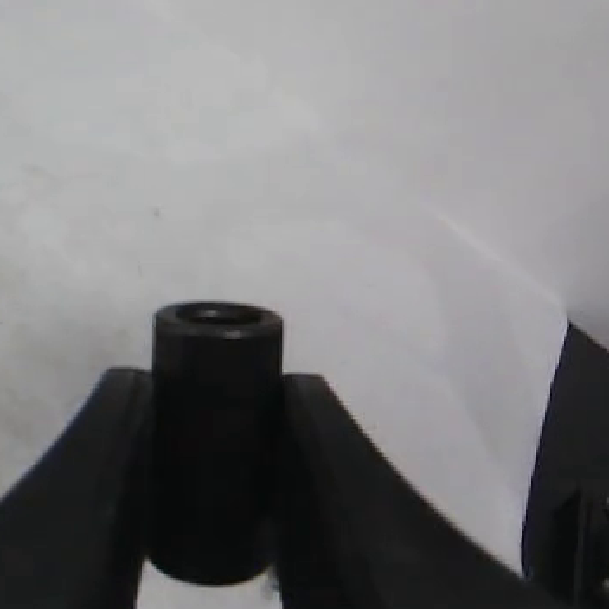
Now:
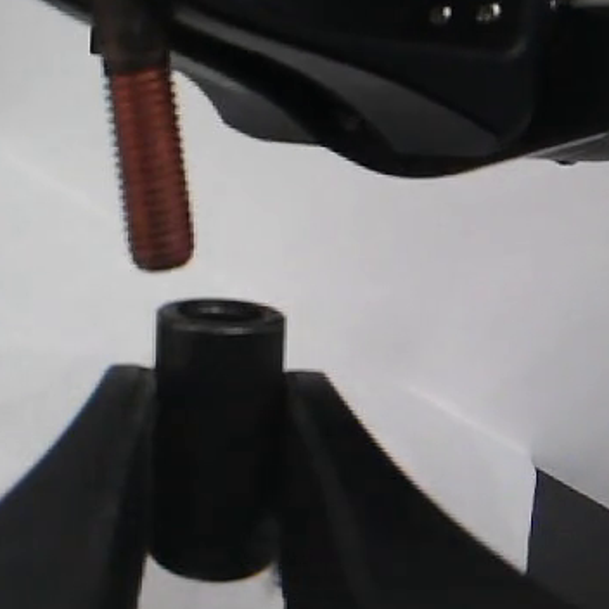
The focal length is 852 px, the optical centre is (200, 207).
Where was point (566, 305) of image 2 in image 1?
out of view
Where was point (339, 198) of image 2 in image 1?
[419, 25]
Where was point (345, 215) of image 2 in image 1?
[421, 45]
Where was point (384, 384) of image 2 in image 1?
[430, 224]
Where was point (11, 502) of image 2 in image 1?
on the gripper
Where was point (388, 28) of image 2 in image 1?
out of view
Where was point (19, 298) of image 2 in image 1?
[77, 79]
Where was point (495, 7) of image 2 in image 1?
out of view
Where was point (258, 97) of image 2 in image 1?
out of view
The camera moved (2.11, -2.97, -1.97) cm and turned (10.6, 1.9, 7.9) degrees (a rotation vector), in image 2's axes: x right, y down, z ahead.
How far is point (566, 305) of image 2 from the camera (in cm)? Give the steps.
In image 1: out of view, so can't triangulate
Depth: about 67.1 cm
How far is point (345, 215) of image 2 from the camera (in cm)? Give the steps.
In image 1: (421, 45)
Lens distortion: small
With the camera's turn undone = (421, 45) rotated by (-10.6, -1.9, -7.9) degrees = (374, 179)
Disparity in y = 179 - 215 = -36 px
Pixels from centre = 179 - 207 = -28 px
Depth = (focal length * move down - pixels from centre * move ahead) / disparity = (852 * (-2.97) - (-28) * (-1.97)) / (-36) = (-2530.44 - 55.16) / (-36) = -2585.6 / (-36) = 71.8 cm
